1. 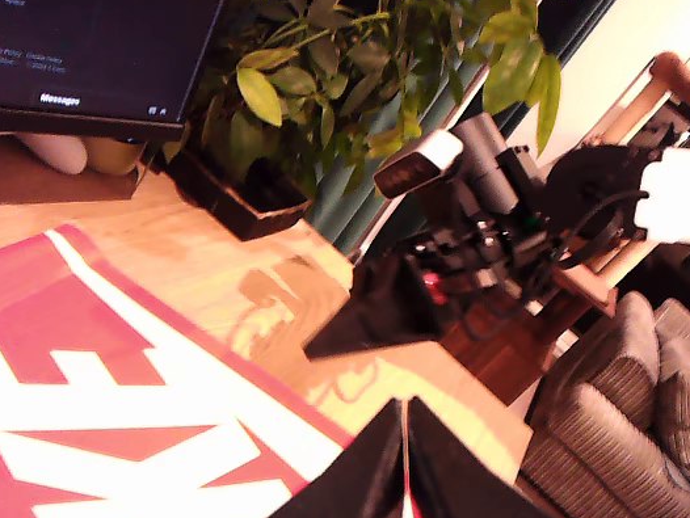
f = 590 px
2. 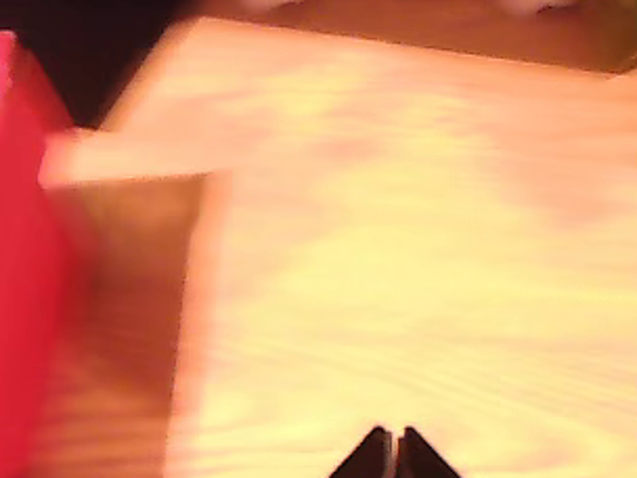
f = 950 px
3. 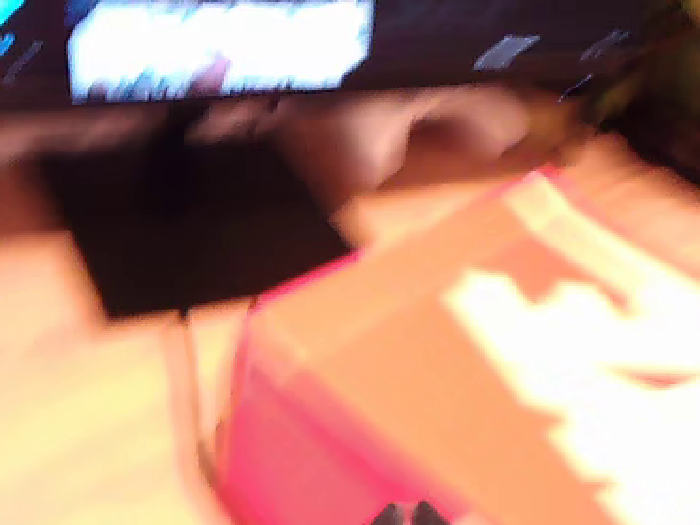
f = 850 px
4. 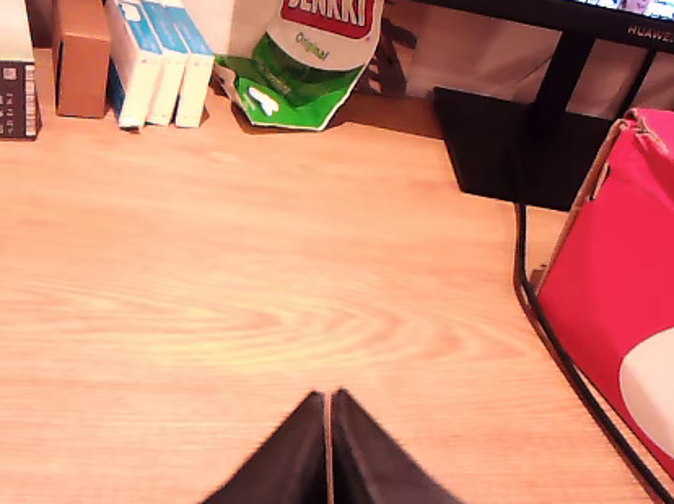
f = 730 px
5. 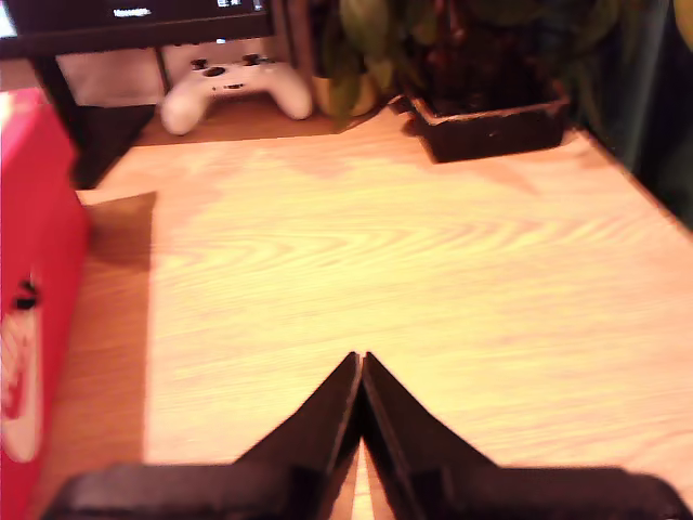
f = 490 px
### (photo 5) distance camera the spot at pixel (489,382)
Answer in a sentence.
That's 254 mm.

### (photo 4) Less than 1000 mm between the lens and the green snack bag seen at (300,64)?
yes

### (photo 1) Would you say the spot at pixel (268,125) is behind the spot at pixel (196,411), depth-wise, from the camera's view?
yes

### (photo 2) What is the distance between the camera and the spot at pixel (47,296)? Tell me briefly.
Looks like 353 mm.

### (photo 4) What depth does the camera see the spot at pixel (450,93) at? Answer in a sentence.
Its depth is about 645 mm.

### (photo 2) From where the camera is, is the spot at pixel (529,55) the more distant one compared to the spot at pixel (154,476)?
yes

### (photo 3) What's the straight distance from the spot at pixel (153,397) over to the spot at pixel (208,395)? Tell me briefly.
Straight line: 27 mm.

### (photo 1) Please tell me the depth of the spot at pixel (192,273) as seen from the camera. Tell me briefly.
579 mm, roughly.

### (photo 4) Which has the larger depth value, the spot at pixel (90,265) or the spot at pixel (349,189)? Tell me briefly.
The spot at pixel (349,189).

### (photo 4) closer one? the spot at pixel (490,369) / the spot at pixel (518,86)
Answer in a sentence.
It's the spot at pixel (490,369).

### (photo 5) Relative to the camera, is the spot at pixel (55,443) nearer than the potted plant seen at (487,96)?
yes

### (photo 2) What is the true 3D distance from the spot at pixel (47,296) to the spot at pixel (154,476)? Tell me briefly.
Roughly 76 mm in a straight line.

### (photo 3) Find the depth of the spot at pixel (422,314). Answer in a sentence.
It's about 356 mm away.

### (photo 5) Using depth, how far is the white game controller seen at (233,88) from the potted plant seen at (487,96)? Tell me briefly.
About 265 mm.

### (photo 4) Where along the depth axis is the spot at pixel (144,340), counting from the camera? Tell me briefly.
Approximately 317 mm.

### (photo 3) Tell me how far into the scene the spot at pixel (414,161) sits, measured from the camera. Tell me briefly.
Depth: 665 mm.

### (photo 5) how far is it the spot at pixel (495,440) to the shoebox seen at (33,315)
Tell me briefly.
245 mm

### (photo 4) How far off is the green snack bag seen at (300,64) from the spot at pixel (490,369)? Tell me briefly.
Somewhere around 306 mm.

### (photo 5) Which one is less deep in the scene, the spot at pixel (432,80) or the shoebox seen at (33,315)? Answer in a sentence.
The shoebox seen at (33,315) is closest.

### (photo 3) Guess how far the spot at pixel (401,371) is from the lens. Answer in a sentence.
It's about 328 mm away.

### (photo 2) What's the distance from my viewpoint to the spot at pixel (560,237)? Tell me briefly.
Around 377 mm.

